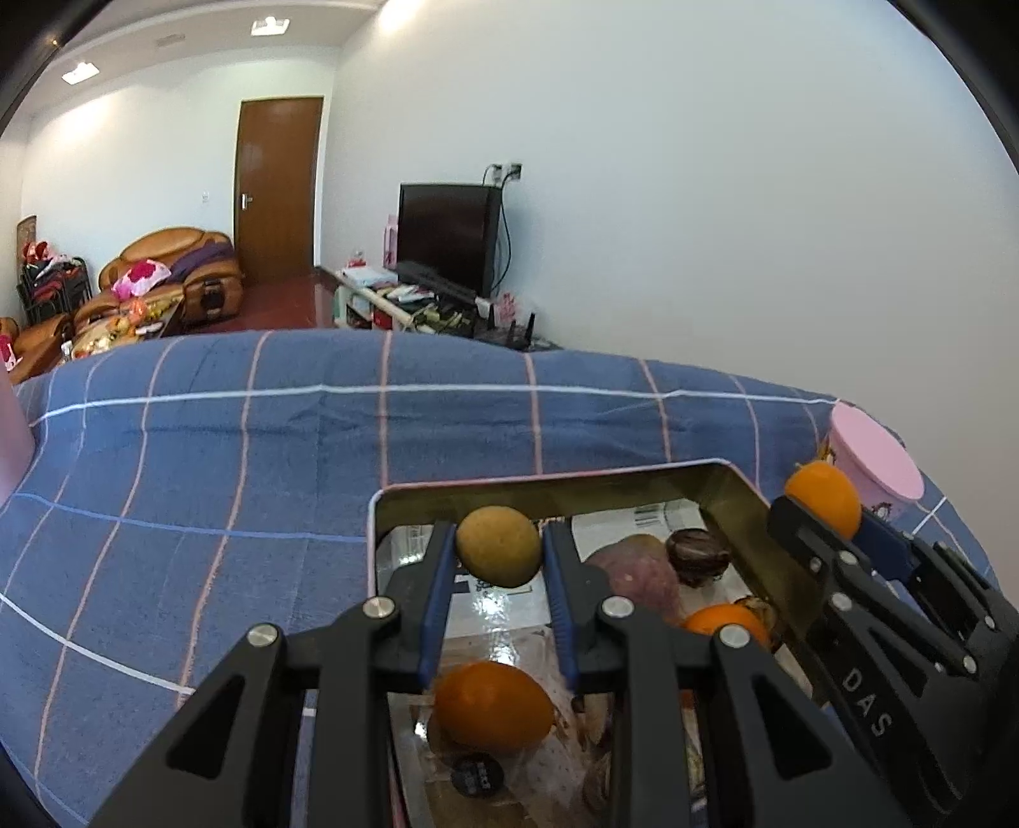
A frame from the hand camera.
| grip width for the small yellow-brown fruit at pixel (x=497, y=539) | 2.4cm. |
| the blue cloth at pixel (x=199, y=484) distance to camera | 18.3cm. |
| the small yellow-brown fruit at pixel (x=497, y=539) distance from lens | 10.7cm. |
